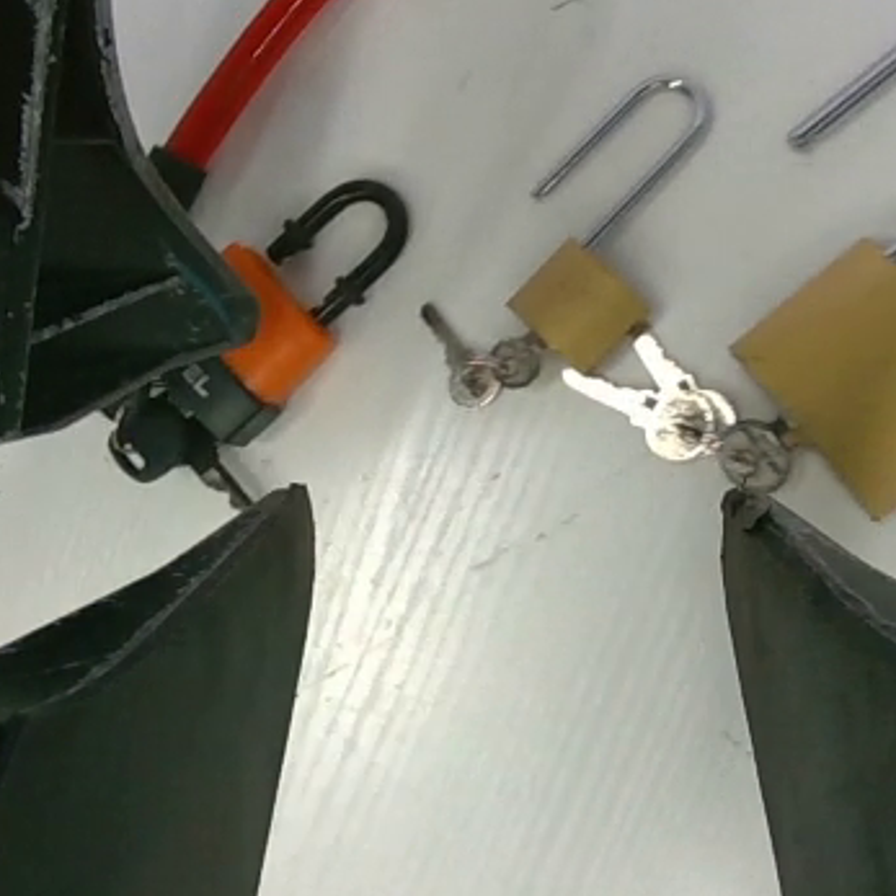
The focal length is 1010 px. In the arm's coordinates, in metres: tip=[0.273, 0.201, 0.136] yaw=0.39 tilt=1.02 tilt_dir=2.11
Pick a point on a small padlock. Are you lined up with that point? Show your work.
Small padlock: pixel (228, 396)
Spot straight below the gripper: (629, 508)
Gap right in the picture ~ -0.107 m
Gap up in the picture ~ 0.031 m
Picture right, in the arm's axes = (cos(yaw), sin(yaw)) = (cos(0.39), sin(0.39)) = (0.925, 0.380)
Picture up, in the arm's axes = (-sin(yaw), cos(yaw)) = (-0.380, 0.925)
Move = gap right * picture right + gap up * picture up = -0.107 * (0.925, 0.380) + 0.031 * (-0.380, 0.925) = (-0.111, -0.012) m
Goal = tip + move = (0.273, 0.201) + (-0.111, -0.012) = (0.162, 0.189) m
Distance to move = sqrt((-0.111)**2 + (-0.012)**2) = 0.112 m
Lined up (within 0.02 m)? 0.112 >= 0.02, so no
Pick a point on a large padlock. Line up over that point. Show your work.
Large padlock: pixel (876, 378)
Spot straight below the gripper: (629, 508)
Gap right in the picture ~ 0.064 m
Gap up in the picture ~ 0.031 m
Picture right, in the arm's axes = (cos(yaw), sin(yaw)) = (cos(0.39), sin(0.39)) = (0.925, 0.380)
Picture up, in the arm's axes = (-sin(yaw), cos(yaw)) = (-0.380, 0.925)
Move = gap right * picture right + gap up * picture up = 0.064 * (0.925, 0.380) + 0.031 * (-0.380, 0.925) = (0.047, 0.053) m
Goal = tip + move = (0.273, 0.201) + (0.047, 0.053) = (0.320, 0.254) m
Distance to move = sqrt(0.047**2 + 0.053**2) = 0.071 m
Lined up to begin with (within 0.02 m)? 0.071 >= 0.02, so no
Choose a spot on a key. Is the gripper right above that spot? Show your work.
Key: pixel (473, 378)
Spot straight below the gripper: (629, 508)
Gap right in the picture ~ -0.042 m
Gap up in the picture ~ 0.037 m
Picture right, in the arm's axes = (cos(yaw), sin(yaw)) = (cos(0.39), sin(0.39)) = (0.925, 0.380)
Picture up, in the arm's axes = (-sin(yaw), cos(yaw)) = (-0.380, 0.925)
Move = gap right * picture right + gap up * picture up = -0.042 * (0.925, 0.380) + 0.037 * (-0.380, 0.925) = (-0.053, 0.018) m
Goal = tip + move = (0.273, 0.201) + (-0.053, 0.018) = (0.220, 0.219) m
Distance to move = sqrt((-0.053)**2 + 0.018**2) = 0.056 m
Lined up (within 0.02 m)? 0.056 >= 0.02, so no
